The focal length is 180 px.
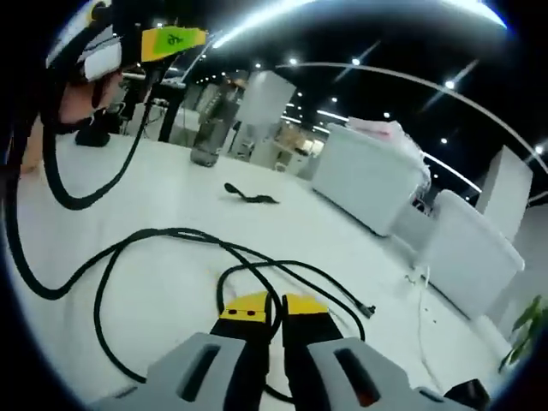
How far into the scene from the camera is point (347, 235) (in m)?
0.416

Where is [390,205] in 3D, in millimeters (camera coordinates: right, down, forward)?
(346, -4, 502)

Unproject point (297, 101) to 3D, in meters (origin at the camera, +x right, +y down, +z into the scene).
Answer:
(0.480, -3.240, 4.917)

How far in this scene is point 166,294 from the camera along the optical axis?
4.04 inches

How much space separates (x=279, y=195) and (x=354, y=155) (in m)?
0.330

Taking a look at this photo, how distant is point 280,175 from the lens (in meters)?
0.700

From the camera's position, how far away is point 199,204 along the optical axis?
0.240m

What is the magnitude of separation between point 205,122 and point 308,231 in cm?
30.4

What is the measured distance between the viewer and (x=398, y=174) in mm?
472

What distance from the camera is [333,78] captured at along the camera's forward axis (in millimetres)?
3398

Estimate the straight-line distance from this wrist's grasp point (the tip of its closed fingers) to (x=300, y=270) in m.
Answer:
0.088

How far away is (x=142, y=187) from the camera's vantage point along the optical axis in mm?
200

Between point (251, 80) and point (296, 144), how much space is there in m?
2.307

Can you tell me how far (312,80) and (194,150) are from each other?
16.261 ft

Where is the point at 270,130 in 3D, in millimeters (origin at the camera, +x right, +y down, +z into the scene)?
(-275, -1754, 3937)

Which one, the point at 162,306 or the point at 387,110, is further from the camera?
the point at 387,110

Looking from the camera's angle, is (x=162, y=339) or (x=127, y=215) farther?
(x=127, y=215)

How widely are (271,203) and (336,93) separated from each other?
16.182ft

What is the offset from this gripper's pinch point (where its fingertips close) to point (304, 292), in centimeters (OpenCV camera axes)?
(1.3, 3.7, 4.9)

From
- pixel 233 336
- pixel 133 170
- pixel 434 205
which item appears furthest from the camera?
pixel 434 205

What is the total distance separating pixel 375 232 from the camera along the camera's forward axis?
1.794 ft

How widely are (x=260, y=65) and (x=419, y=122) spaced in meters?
4.331

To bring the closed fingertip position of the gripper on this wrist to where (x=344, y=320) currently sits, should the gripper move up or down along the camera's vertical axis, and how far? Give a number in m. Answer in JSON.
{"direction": "down", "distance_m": 0.066}

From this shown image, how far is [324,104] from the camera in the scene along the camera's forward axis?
4651 mm

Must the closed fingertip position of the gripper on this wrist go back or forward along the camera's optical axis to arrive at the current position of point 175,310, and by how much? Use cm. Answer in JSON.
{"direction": "back", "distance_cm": 3.2}

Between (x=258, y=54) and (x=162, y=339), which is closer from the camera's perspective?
(x=162, y=339)

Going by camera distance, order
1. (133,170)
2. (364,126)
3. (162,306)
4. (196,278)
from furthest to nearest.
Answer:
(364,126), (133,170), (196,278), (162,306)
